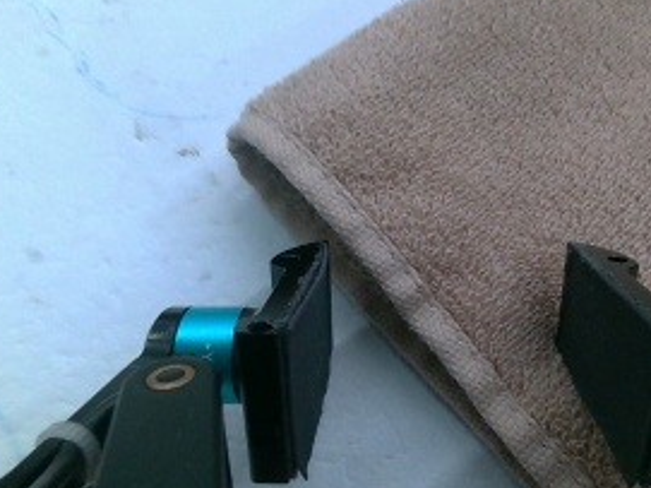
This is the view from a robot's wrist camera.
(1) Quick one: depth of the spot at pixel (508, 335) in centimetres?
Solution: 8.8
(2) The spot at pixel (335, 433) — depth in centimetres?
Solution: 10.0
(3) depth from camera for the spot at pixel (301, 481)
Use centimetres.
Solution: 9.6
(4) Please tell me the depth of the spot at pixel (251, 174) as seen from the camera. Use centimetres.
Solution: 12.0
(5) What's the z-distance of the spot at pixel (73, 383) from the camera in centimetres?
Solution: 10.8
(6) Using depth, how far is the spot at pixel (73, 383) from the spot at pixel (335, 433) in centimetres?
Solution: 5.2
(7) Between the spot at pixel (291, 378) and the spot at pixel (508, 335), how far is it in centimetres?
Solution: 4.0
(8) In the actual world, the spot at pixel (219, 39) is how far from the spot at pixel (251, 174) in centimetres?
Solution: 5.9
